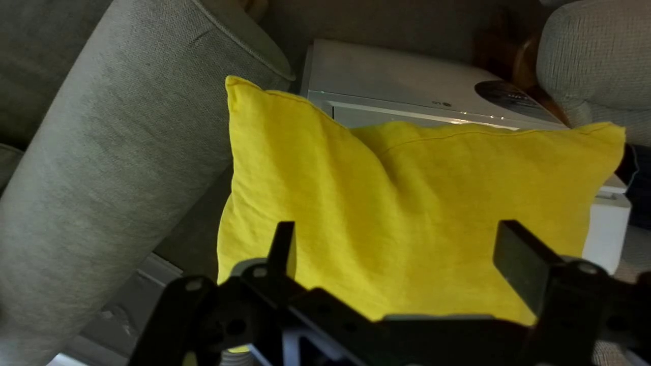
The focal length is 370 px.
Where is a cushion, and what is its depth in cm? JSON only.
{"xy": [432, 204], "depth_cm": 31.7}
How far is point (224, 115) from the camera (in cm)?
54.3
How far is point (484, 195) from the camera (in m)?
0.33
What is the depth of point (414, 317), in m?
0.10
